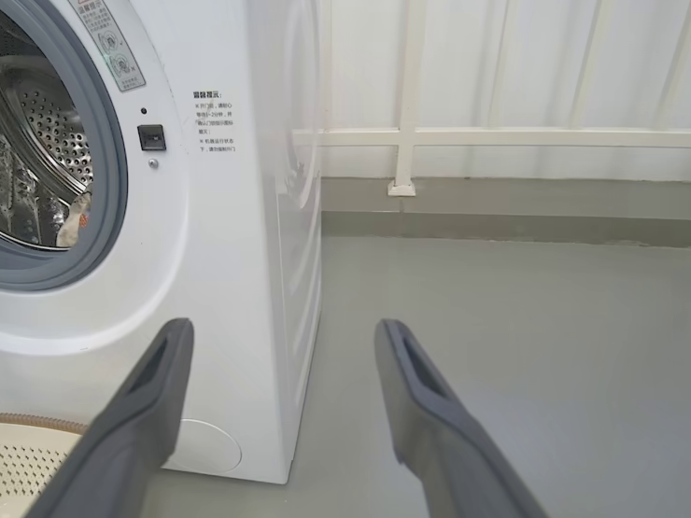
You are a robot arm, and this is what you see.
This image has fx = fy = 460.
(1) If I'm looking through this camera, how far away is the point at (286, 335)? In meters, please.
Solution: I'd say 0.47 m.
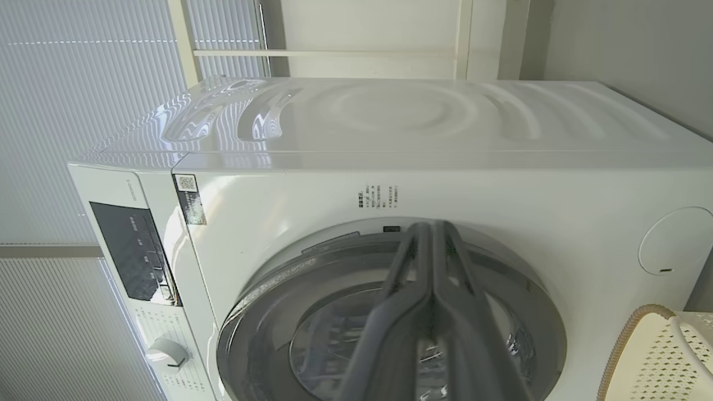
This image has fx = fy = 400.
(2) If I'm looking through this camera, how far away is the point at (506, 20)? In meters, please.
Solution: I'd say 1.01 m.
